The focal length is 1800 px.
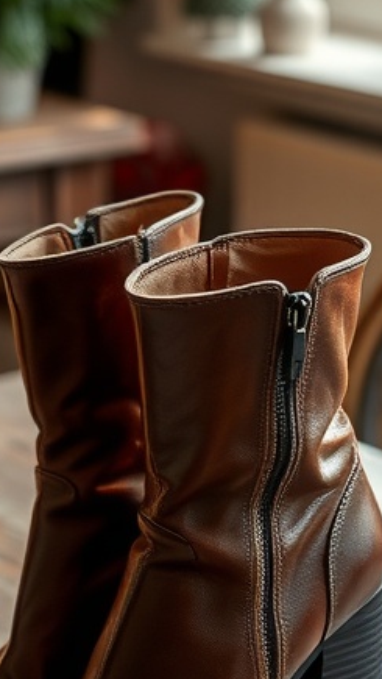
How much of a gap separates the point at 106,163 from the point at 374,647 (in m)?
1.49

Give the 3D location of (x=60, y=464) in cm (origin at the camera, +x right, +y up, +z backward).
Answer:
(-7, -7, -100)

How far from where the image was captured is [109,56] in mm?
2752

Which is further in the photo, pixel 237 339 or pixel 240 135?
pixel 240 135

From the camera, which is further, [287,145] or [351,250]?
[287,145]

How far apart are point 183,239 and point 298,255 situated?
8 cm

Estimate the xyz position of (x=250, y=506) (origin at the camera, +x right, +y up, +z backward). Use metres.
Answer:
(0.03, -0.09, -0.92)

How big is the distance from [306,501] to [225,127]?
1717 millimetres

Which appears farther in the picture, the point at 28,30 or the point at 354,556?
the point at 28,30

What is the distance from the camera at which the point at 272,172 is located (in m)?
2.44

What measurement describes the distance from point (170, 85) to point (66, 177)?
366mm

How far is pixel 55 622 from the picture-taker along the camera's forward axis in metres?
1.00

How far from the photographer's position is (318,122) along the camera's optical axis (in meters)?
2.45

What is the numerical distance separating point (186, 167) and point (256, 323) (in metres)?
1.73

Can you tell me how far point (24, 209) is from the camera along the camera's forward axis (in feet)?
7.82

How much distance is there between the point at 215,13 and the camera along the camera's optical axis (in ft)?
8.12

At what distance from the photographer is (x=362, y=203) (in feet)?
7.53

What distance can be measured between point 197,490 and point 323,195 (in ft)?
4.83

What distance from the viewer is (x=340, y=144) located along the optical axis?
235cm

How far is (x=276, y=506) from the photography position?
932 mm

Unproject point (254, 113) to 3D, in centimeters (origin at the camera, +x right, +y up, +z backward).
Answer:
(9, 32, -257)
